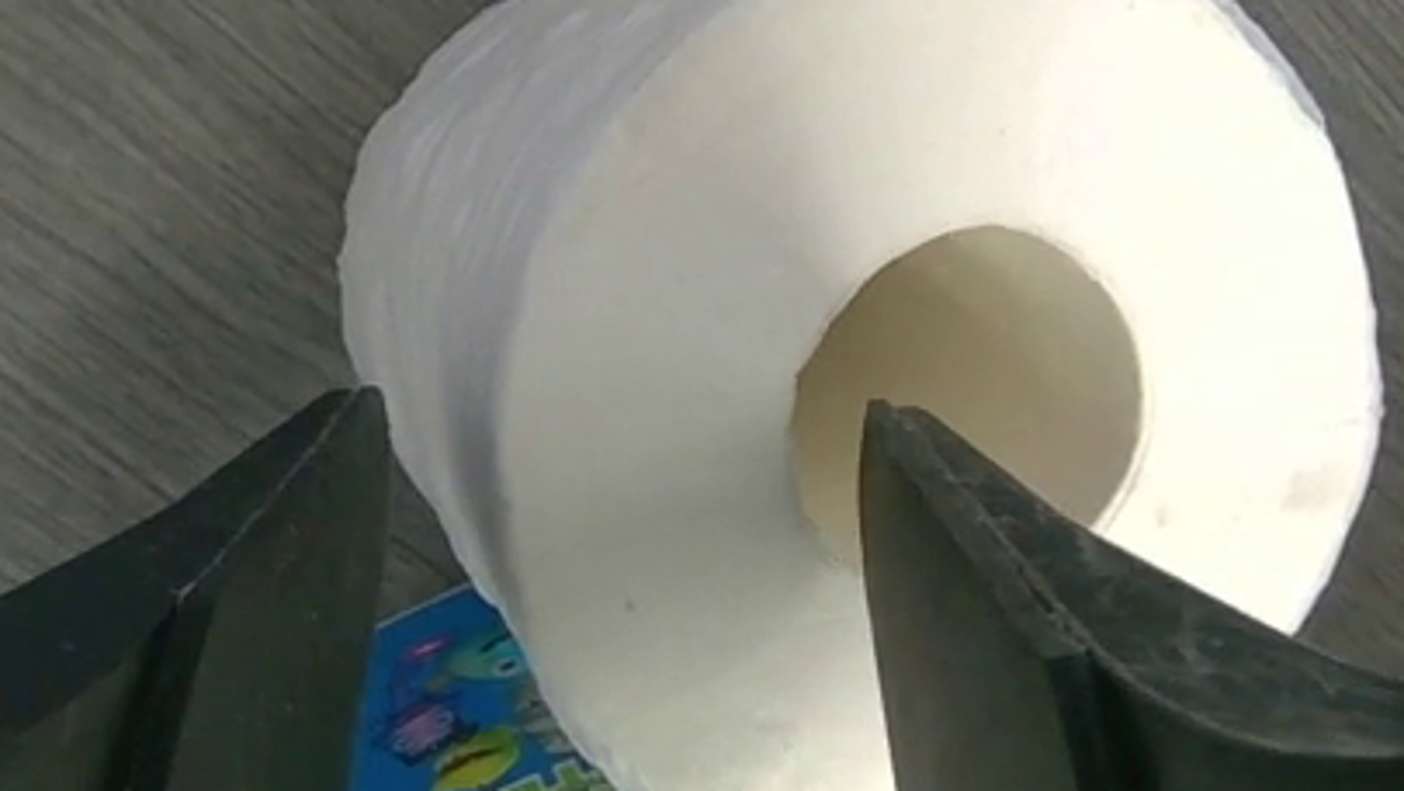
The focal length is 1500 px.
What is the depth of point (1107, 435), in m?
0.158
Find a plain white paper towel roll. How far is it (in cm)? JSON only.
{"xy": [792, 171], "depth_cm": 13.9}
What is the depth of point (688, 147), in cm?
13.6
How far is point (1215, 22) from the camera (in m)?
0.151
